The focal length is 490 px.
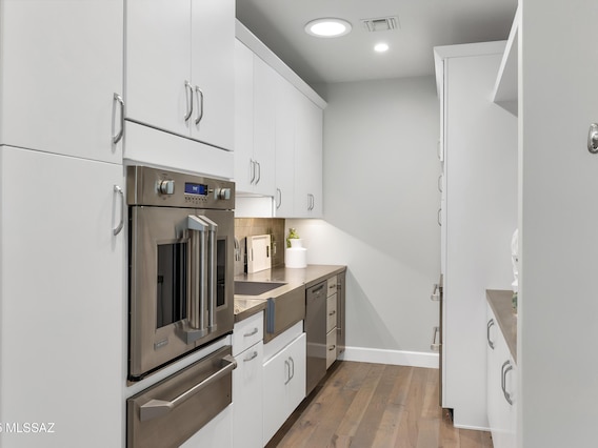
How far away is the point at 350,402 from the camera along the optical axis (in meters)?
3.43

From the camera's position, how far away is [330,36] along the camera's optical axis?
329 cm

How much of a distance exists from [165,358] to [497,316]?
1465 millimetres

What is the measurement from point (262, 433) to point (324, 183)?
2553 millimetres

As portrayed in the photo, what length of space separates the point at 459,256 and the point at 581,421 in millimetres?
1719

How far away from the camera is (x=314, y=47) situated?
3.56m

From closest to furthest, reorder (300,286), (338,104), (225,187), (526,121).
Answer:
1. (526,121)
2. (225,187)
3. (300,286)
4. (338,104)

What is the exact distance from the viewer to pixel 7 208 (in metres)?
1.06

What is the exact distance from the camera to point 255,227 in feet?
12.9

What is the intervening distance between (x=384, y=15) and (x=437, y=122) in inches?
58.0

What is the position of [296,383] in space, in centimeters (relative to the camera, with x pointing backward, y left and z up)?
(-305, 2, -100)

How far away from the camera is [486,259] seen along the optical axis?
9.56 feet

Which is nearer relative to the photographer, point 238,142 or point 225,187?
point 225,187

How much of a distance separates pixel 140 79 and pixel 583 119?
1270 mm

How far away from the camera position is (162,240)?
1.58 m

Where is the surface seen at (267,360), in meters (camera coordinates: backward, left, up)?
(-2.60, 0.17, -0.73)

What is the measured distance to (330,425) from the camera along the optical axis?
3.05m

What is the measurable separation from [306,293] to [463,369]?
1.08m

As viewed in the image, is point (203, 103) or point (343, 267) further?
point (343, 267)

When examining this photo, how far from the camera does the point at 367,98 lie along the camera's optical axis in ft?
14.5

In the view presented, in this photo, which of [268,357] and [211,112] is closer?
[211,112]

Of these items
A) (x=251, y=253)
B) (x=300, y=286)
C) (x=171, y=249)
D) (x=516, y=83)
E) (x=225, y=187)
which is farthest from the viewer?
(x=251, y=253)

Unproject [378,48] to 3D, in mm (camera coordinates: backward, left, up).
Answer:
(-3582, -584, 1288)
